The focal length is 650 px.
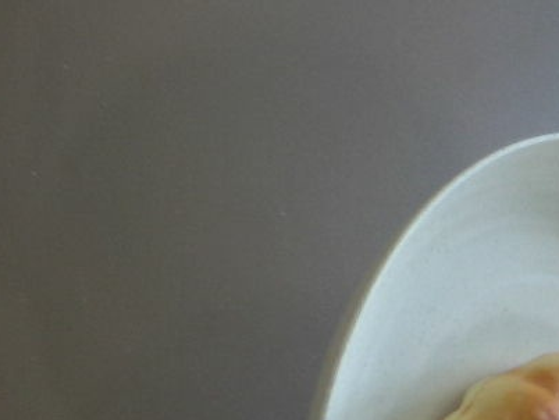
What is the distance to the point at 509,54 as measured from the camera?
342 mm

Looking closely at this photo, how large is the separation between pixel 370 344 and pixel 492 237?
0.176ft

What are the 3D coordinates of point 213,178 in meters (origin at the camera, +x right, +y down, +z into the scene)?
(-0.028, -0.013, 0.270)

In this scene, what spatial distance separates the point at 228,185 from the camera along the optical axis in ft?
0.894

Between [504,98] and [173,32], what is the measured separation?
178 millimetres

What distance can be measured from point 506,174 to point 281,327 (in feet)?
0.411

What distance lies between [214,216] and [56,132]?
0.072 m

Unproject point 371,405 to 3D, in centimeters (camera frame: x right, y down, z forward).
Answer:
(2.5, 5.3, 18.0)

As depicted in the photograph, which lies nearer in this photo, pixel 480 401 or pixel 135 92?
pixel 480 401

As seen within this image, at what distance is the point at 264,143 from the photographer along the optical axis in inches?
11.03

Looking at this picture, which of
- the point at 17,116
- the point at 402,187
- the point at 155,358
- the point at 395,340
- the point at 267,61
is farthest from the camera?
the point at 402,187

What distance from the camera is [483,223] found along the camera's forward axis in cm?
19.7

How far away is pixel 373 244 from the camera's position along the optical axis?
30.2 cm

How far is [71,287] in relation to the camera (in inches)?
9.62

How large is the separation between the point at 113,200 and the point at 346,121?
0.113 meters

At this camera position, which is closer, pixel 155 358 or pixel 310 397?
pixel 155 358

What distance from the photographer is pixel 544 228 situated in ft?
0.686

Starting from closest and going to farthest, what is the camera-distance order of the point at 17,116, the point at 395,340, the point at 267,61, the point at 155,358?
the point at 395,340 < the point at 17,116 < the point at 155,358 < the point at 267,61

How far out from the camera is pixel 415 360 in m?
0.189

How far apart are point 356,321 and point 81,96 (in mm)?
142

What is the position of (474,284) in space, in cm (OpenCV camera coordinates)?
(5.9, 2.2, 20.0)

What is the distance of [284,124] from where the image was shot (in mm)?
285
